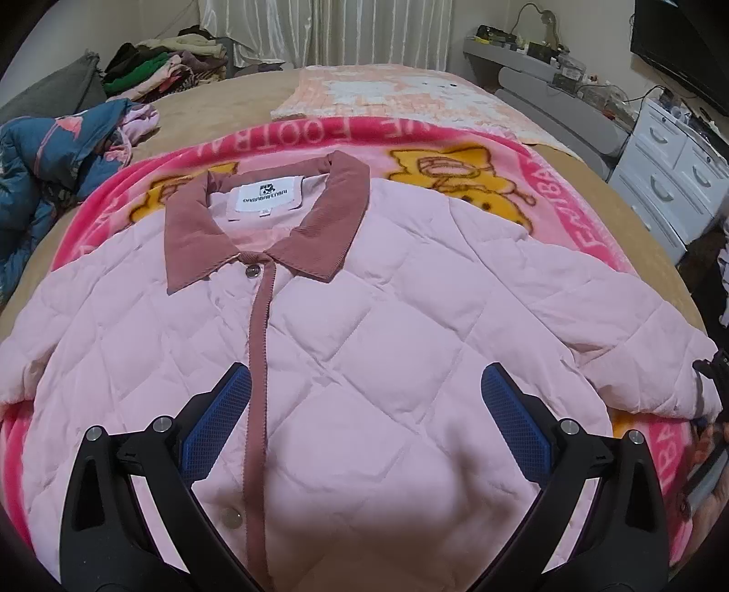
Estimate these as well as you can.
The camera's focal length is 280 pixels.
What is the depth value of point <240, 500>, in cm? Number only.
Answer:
11.5
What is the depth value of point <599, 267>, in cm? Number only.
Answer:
22.3
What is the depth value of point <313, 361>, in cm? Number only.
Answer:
17.8
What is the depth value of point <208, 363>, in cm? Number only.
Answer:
17.1
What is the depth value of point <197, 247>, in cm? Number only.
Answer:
22.3
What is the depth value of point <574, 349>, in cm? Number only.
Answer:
16.1
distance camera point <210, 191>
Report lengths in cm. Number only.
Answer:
28.9
